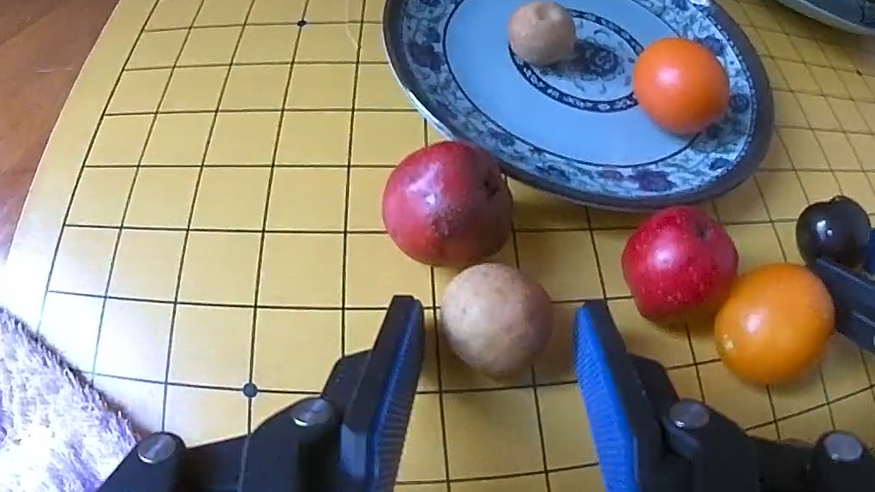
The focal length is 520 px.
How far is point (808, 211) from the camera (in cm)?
14.9
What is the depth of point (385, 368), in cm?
9.1
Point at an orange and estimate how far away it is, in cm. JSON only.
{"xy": [680, 85], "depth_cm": 15.6}
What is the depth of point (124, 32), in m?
0.170
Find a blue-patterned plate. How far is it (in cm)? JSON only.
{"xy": [422, 74], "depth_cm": 16.4}
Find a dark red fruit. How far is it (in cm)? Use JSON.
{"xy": [444, 203], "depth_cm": 11.6}
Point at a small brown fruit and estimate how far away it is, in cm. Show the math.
Pixel: (540, 30)
Opposite edges: (537, 0), (546, 67)
Size in the image = √((546 - 537)² + (67 - 0)²) = 68 px
Real size ≈ 2.3 cm
Distance from the camera = focal length · real size / size in the image = 520 · 2.3 / 68 = 17.6 cm
